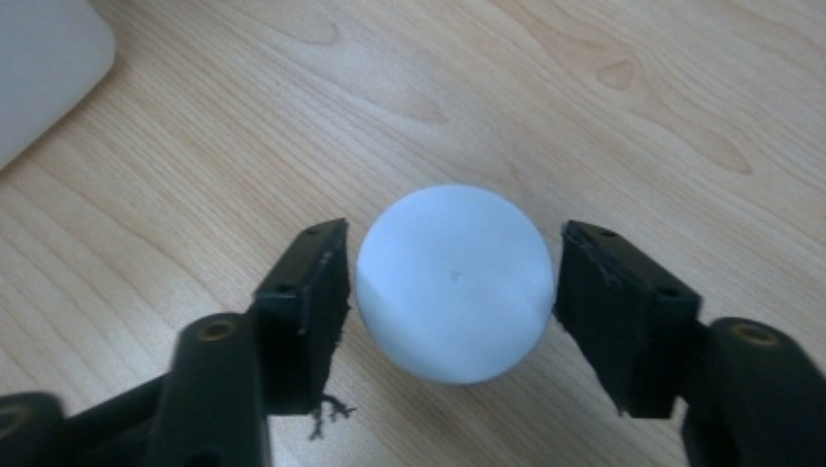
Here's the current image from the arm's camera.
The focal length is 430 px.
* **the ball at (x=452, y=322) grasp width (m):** 0.034
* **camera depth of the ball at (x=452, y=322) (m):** 0.071
